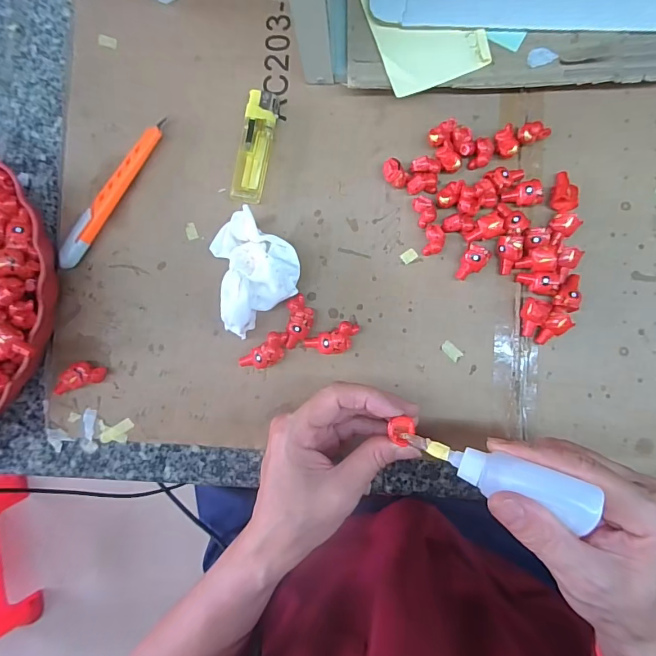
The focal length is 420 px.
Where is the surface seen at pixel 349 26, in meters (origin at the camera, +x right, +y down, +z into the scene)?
(0.015, -0.210, 0.291)

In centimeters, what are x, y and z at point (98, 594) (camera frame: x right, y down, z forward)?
(-63.1, 73.4, 115.6)

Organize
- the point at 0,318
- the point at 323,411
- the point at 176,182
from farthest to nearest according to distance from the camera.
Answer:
the point at 176,182 → the point at 0,318 → the point at 323,411

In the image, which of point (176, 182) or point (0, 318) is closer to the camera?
point (0, 318)

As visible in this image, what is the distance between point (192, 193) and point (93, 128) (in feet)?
0.31

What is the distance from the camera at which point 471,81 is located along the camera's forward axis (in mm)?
288

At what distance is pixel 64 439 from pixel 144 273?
0.462 ft

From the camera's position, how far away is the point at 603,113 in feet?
0.96

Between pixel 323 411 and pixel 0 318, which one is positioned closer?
pixel 323 411

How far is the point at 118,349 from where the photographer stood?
314 millimetres

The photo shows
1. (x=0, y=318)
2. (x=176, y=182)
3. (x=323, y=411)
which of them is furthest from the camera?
(x=176, y=182)

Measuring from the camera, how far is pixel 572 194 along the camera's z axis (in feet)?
0.92

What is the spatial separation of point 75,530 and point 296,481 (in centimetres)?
116.0

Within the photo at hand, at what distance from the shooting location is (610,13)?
278mm

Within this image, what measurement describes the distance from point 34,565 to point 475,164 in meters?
1.31

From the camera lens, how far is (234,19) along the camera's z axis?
1.042 ft

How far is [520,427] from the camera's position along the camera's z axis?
28.9 cm

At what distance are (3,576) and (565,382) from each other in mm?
1265

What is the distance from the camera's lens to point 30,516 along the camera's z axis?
1021 mm

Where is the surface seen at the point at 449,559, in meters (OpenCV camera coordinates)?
(0.104, 0.199, 0.361)

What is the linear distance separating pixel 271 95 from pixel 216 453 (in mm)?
266

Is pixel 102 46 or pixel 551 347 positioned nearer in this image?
pixel 551 347

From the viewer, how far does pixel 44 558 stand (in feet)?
3.44
